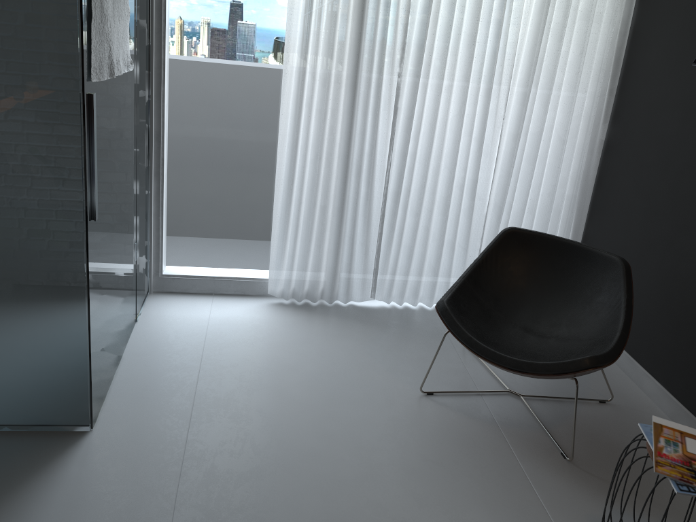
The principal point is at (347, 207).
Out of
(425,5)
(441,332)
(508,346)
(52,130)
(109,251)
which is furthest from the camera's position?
(441,332)

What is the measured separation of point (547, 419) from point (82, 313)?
1980mm

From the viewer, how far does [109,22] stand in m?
2.14

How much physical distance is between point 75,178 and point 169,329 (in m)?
1.28

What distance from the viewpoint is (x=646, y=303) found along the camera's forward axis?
299 cm

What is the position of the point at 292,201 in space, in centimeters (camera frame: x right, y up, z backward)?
(-31, 3, -331)

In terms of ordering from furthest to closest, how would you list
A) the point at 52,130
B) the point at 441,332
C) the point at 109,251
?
the point at 441,332 → the point at 109,251 → the point at 52,130

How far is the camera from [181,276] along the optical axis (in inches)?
135

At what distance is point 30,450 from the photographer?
2.16m

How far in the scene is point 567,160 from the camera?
11.3ft

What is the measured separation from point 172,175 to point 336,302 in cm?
118

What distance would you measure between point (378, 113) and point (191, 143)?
1023 millimetres

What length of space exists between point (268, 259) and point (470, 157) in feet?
4.27

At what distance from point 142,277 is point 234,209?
613mm

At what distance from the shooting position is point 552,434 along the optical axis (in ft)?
8.39

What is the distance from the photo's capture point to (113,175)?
94.1 inches

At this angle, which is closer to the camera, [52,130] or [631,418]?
[52,130]

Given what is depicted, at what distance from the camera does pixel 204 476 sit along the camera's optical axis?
2.12 m

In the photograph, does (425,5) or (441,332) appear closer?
(425,5)

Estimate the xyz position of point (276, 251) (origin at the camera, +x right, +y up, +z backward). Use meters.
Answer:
(-0.40, -0.25, -3.38)

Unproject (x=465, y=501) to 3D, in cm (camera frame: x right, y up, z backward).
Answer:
(42, -105, -214)

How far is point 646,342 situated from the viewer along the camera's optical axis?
117 inches

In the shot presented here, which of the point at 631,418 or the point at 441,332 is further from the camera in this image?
the point at 441,332
